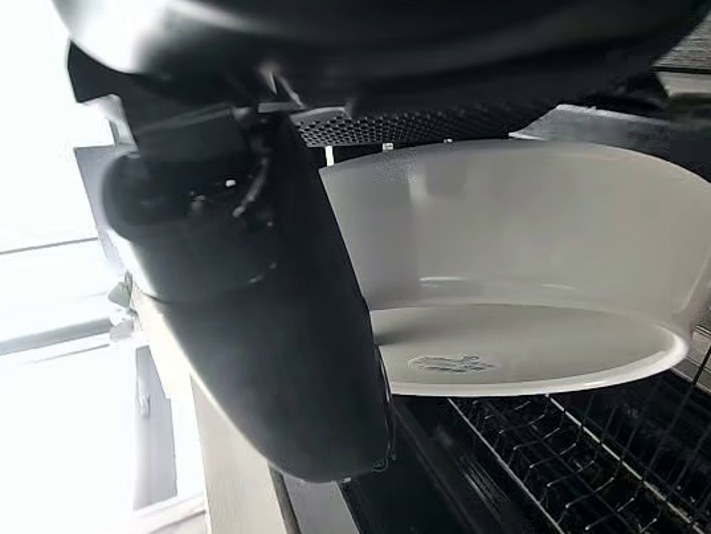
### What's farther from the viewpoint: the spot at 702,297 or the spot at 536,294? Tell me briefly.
The spot at 702,297 is more distant.

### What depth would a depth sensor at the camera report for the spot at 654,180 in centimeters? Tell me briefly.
It's 11.2 cm away.

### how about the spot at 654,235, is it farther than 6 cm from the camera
yes

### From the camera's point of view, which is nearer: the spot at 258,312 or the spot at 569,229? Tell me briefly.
The spot at 258,312 is the nearer one.

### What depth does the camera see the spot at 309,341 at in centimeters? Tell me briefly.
That's 6.9 cm.

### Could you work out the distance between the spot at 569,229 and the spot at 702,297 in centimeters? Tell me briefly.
Somewhere around 6.3 cm.

